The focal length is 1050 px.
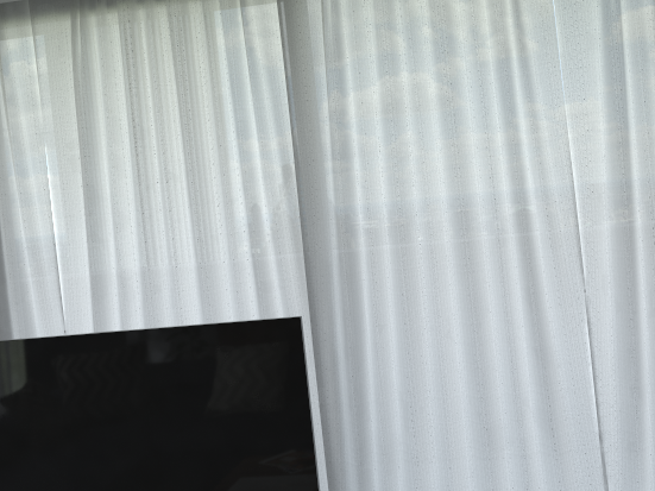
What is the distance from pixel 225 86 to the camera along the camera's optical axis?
14.4 feet

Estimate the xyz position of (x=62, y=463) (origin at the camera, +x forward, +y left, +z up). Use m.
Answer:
(3.14, 0.78, -0.64)

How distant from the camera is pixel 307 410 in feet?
9.74

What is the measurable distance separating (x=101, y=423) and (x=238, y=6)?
1961 mm

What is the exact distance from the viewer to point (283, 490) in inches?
118

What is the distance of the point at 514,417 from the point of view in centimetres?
417

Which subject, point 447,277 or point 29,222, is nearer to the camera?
point 447,277

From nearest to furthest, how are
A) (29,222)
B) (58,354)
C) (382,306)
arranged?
(58,354), (382,306), (29,222)

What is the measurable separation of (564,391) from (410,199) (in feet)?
3.18

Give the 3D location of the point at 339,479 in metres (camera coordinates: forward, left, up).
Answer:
(4.36, -0.05, -0.96)

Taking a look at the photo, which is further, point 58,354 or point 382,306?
point 382,306

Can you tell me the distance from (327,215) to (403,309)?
19.6 inches

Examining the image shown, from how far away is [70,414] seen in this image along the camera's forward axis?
123 inches

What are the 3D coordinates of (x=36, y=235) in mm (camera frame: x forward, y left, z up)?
(4592, 1261, 44)

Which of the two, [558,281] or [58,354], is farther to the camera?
[558,281]

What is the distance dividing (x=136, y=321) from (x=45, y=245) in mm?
515

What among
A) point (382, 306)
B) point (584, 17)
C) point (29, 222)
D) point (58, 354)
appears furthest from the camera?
point (29, 222)

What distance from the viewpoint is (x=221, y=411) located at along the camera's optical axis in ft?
9.92

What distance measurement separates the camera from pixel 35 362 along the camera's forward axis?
123 inches

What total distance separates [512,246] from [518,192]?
234mm

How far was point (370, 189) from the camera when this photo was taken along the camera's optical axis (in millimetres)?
4220

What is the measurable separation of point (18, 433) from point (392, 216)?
5.58 feet

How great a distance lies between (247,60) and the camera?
14.1ft
